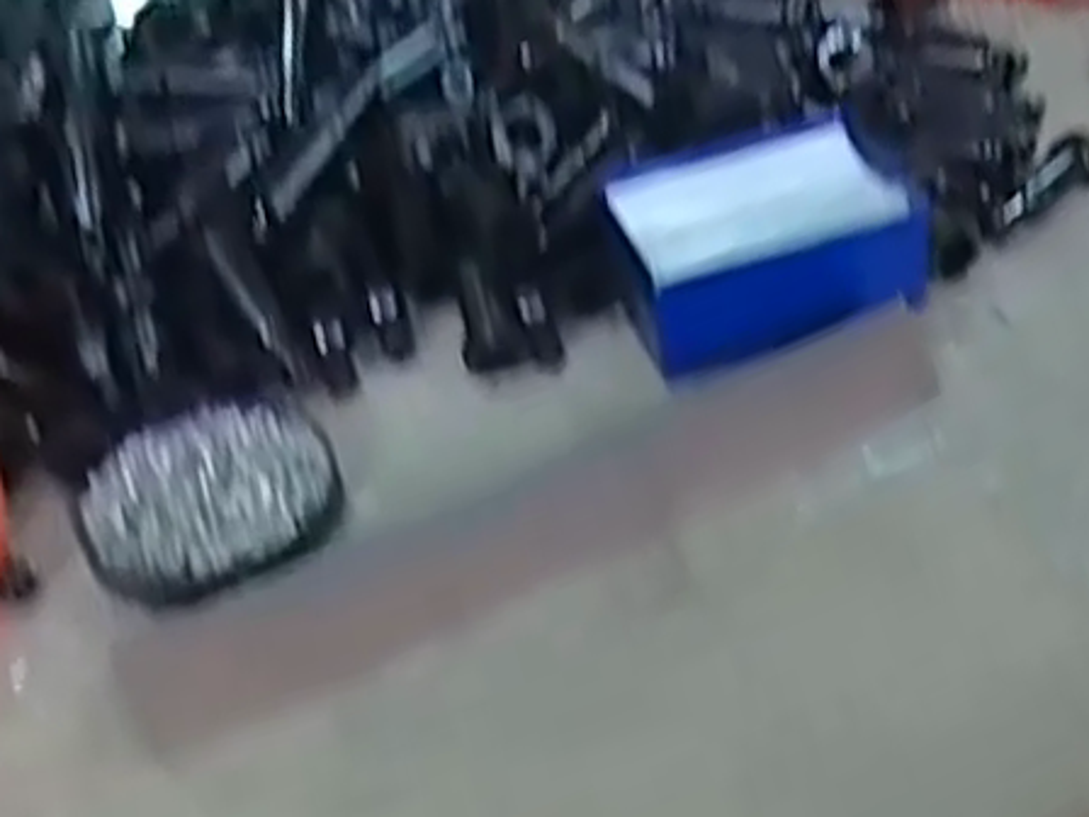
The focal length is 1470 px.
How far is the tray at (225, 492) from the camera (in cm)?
49.3
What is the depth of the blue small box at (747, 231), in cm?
55.6
